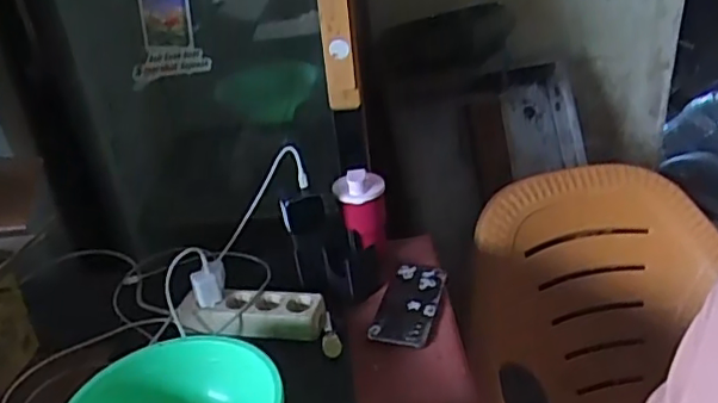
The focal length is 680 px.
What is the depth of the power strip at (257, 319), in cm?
93.2
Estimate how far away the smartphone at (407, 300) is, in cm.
93.8
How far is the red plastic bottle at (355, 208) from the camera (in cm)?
98.9
